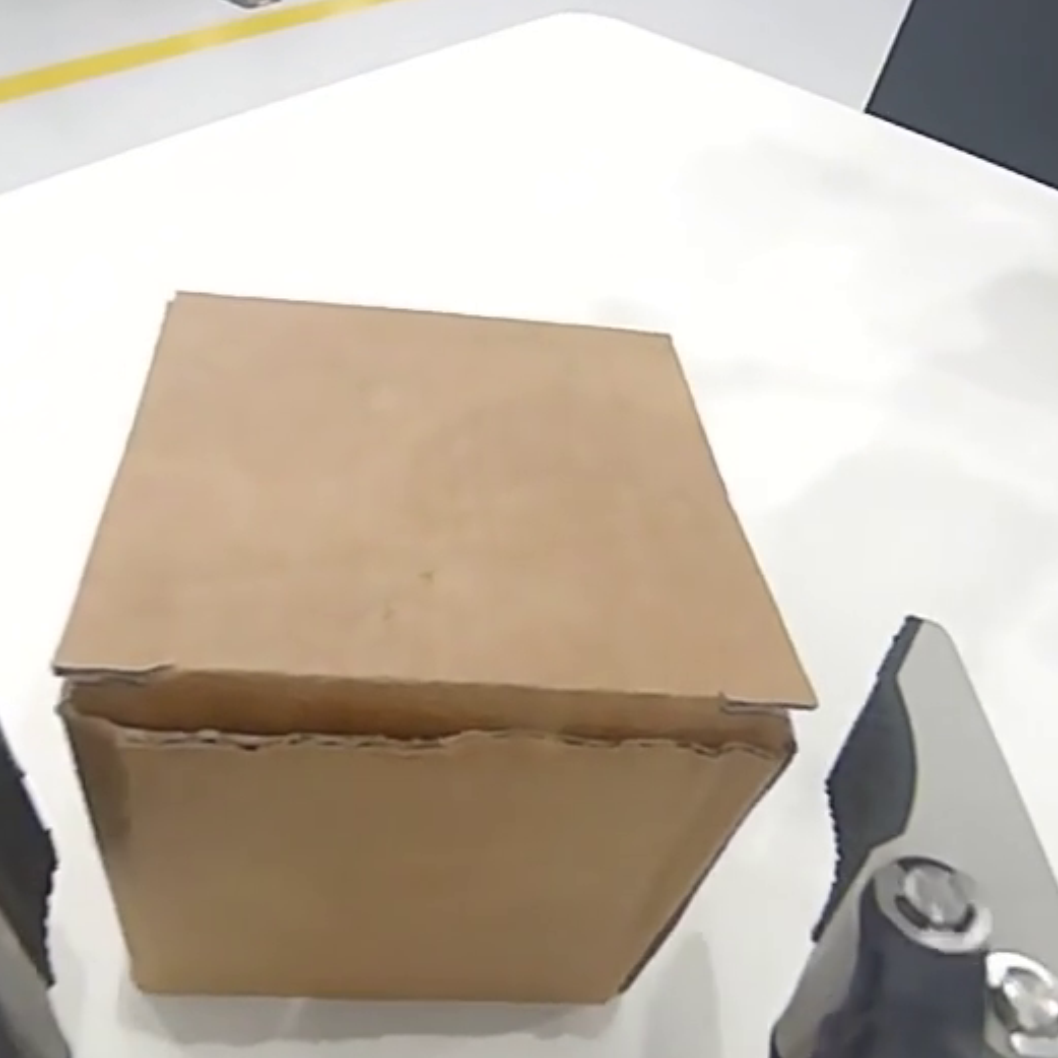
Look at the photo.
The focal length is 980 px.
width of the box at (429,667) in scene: 80mm
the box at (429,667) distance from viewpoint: 105mm
